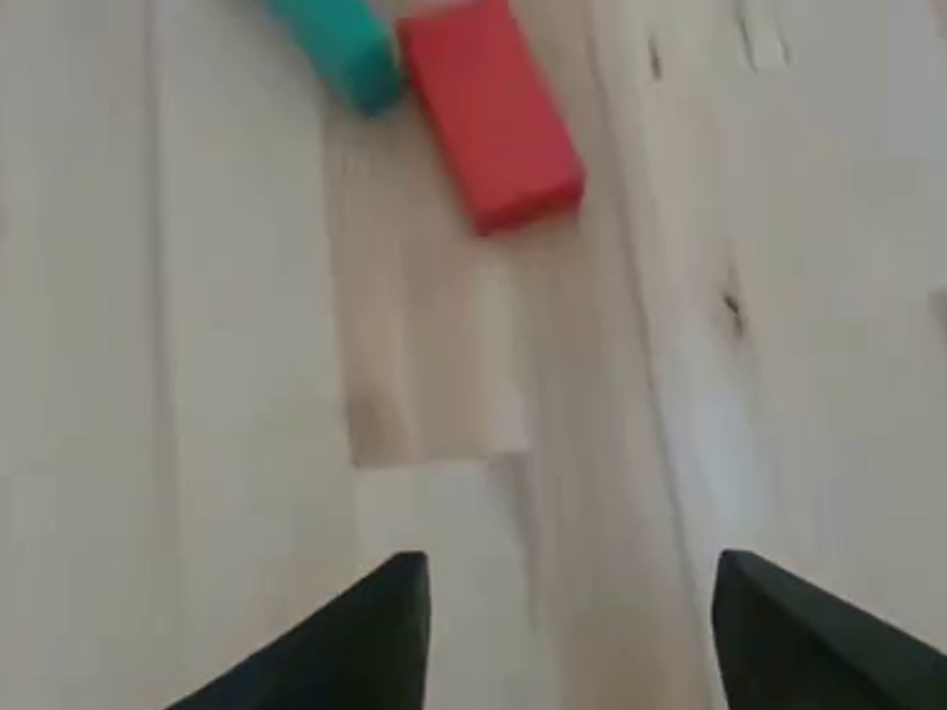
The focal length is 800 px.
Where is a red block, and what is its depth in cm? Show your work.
Location: (507, 148)
Endpoints: (438, 134), (546, 89)
Span in the image = √((546 - 438)² + (134 - 89)²) = 117 px
Physical span ≈ 3.1 cm
Depth = focal length × physical span / span in the image = 800 × 3.1 / 117 = 21.2 cm
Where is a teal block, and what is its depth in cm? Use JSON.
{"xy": [365, 75], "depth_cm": 20.3}
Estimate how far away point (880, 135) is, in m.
0.220
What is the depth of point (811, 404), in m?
0.204
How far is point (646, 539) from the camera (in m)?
0.197
